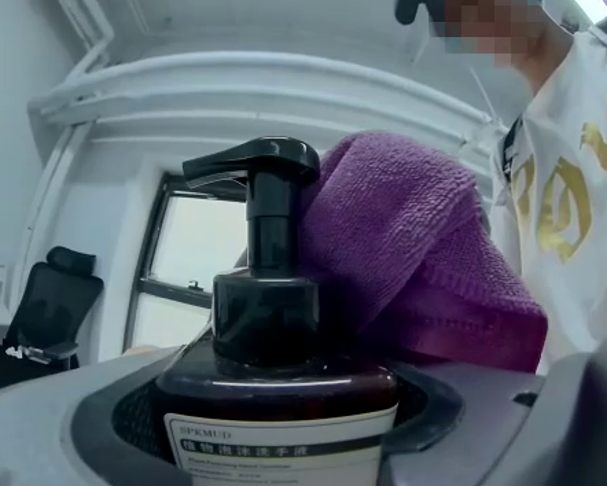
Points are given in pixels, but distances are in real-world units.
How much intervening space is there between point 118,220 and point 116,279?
38.5 cm

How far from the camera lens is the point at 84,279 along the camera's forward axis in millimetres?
816

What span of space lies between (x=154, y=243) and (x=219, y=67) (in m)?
1.20

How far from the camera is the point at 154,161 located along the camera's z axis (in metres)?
1.18

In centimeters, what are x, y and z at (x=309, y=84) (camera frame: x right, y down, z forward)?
(5.2, -74.8, 85.4)

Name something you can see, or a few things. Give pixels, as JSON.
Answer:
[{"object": "soap dispenser", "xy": [279, 420]}]

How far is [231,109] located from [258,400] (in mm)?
1281

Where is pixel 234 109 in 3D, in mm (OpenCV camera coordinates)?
(-361, -748, 990)

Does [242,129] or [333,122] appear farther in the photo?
[242,129]

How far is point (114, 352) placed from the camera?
3.085ft

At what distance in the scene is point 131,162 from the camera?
1.10 metres

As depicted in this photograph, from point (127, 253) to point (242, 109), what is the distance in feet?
3.79

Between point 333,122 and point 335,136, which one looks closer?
point 333,122

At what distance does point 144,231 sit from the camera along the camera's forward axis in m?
1.22

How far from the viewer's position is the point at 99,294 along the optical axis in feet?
2.85

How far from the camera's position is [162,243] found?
4.295 feet

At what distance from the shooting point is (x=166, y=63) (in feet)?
2.25

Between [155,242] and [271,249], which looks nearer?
[271,249]
